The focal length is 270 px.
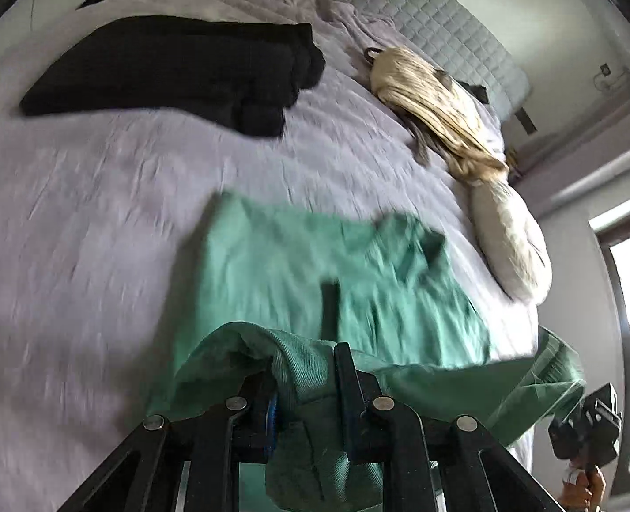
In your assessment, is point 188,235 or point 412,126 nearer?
point 188,235

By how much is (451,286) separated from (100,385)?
1.508 ft

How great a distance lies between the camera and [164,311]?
0.686 ft

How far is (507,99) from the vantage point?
107.0 centimetres

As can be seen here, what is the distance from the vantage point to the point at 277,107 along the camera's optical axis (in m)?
0.338

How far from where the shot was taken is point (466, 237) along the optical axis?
54.1 cm

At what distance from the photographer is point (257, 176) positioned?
30.6 centimetres

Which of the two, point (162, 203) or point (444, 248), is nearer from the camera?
point (162, 203)

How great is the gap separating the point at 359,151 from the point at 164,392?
449 millimetres

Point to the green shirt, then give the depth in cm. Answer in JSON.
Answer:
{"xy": [309, 270], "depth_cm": 28.5}

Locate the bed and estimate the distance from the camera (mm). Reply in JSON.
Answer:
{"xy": [88, 210], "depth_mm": 189}

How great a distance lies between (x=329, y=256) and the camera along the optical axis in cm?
30.2

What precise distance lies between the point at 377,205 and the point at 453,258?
195 millimetres

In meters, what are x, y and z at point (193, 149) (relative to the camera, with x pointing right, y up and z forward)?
(-0.136, 0.123, 0.268)

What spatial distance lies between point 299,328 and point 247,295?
0.205 ft

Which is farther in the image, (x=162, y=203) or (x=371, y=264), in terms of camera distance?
(x=371, y=264)

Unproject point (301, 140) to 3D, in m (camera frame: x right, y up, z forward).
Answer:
(-0.020, 0.176, 0.387)

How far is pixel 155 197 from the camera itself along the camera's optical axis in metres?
0.230

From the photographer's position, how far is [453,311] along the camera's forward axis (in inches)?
14.61

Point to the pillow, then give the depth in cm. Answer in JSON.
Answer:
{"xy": [510, 243], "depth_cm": 50.6}
